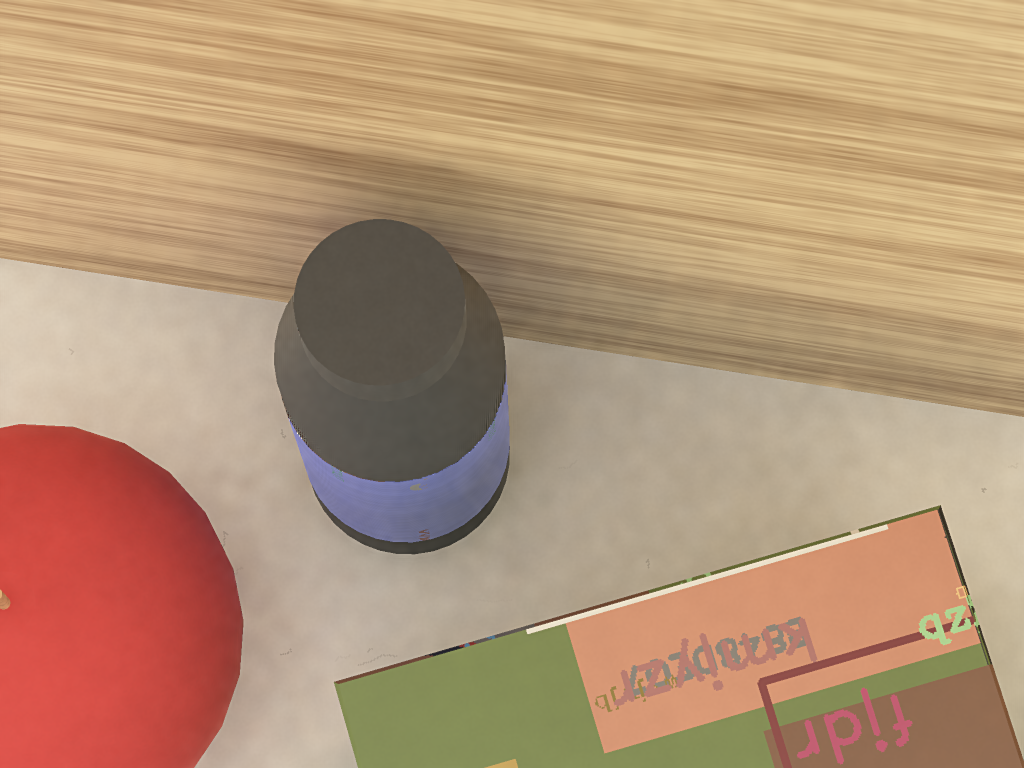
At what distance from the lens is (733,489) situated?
742 mm

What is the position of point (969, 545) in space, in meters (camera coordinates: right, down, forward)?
(0.096, 0.034, 0.739)

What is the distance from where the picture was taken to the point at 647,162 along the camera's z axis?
60.5 centimetres

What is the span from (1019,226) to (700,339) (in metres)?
0.128

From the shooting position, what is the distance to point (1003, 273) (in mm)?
637

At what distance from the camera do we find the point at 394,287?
614mm

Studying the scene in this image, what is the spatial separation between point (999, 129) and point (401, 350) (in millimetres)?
117

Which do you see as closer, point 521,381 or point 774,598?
point 774,598

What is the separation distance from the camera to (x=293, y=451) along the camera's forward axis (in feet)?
2.442

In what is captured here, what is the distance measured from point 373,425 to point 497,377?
2.8 cm

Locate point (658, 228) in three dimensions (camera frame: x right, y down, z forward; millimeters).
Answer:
(27, -29, 645)

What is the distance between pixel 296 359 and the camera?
638 millimetres

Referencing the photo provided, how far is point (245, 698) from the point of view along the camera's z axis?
73.3 cm

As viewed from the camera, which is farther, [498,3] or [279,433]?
[279,433]

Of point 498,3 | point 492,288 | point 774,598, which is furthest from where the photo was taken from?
point 492,288

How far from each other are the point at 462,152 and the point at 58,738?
0.457 feet

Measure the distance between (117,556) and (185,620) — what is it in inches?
0.73

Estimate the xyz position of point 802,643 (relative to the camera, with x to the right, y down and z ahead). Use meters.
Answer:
(0.054, 0.048, 0.654)

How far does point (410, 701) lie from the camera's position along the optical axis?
652mm

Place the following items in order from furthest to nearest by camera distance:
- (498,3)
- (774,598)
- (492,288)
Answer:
(492,288), (774,598), (498,3)

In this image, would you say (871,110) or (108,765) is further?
(108,765)

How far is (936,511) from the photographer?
659mm

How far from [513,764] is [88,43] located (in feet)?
0.518
